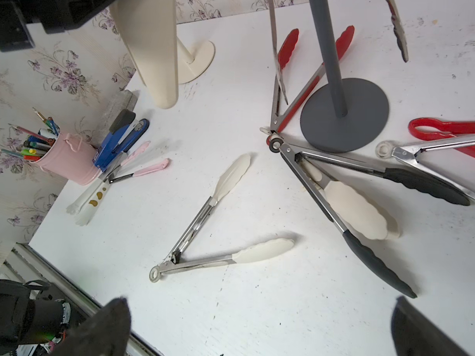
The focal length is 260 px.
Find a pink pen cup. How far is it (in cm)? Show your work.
Location: (68, 160)
Edges: (63, 176), (79, 135)
Size in the image = sqrt((79 - 63)^2 + (176 - 135)^2) = 44 px
Actual size: about 9.6 cm
Distance from the camera = focal length * actual size / size in the image = 260 * 9.6 / 44 = 56.7 cm
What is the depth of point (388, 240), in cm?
32.6
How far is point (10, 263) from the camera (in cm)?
63.6
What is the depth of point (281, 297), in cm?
34.8
